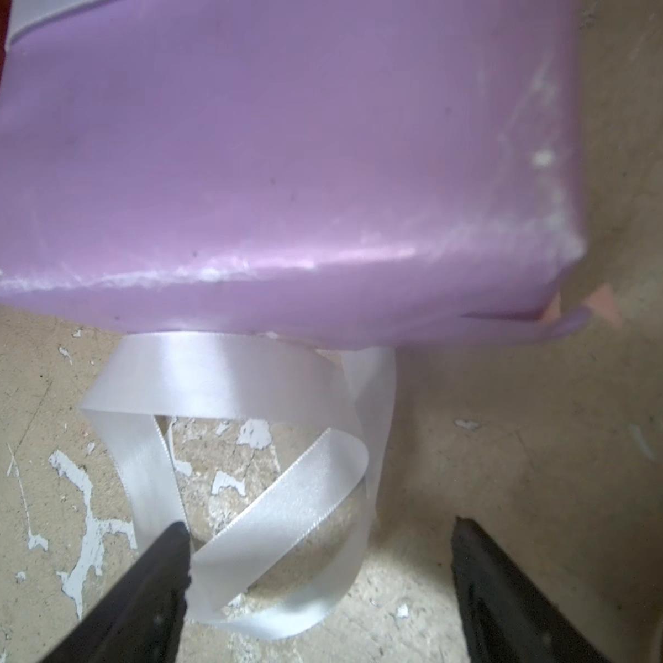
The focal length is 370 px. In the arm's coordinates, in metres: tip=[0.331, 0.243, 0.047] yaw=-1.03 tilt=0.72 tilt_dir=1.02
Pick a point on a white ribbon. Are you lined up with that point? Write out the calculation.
White ribbon: pixel (279, 499)
Going straight down, the gripper lands at: (360, 506)
Offset right in the image ~ -0.029 m
Offset up in the image ~ 0.000 m
Image right, in the arm's axes = (cos(yaw), sin(yaw)) = (cos(-1.03), sin(-1.03)) = (0.515, -0.857)
Image up, in the arm's axes = (-sin(yaw), cos(yaw)) = (0.857, 0.515)
Move = offset right * image right + offset up * image up = -0.029 * (0.515, -0.857) + 0.000 * (0.857, 0.515) = (-0.015, 0.025) m
Goal = tip + move = (0.331, 0.243) + (-0.015, 0.025) = (0.316, 0.268) m
Length of the move = sqrt((-0.015)**2 + 0.025**2) = 0.029 m
Lined up (within 0.02 m)? 0.029 >= 0.02, so no
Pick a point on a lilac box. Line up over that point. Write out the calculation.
Lilac box: pixel (279, 161)
Going straight down, the gripper lands at: (360, 506)
Offset right in the image ~ 0.007 m (as if seen from straight overhead; perspective puts the point's pixel left of the landing spot)
Offset up in the image ~ 0.073 m
Image right, in the arm's axes = (cos(yaw), sin(yaw)) = (cos(-1.03), sin(-1.03)) = (0.515, -0.857)
Image up, in the arm's axes = (-sin(yaw), cos(yaw)) = (0.857, 0.515)
Move = offset right * image right + offset up * image up = 0.007 * (0.515, -0.857) + 0.073 * (0.857, 0.515) = (0.066, 0.032) m
Goal = tip + move = (0.331, 0.243) + (0.066, 0.032) = (0.397, 0.275) m
Length of the move = sqrt(0.066**2 + 0.032**2) = 0.073 m
Lined up before moving (within 0.02 m)? 0.073 >= 0.02, so no
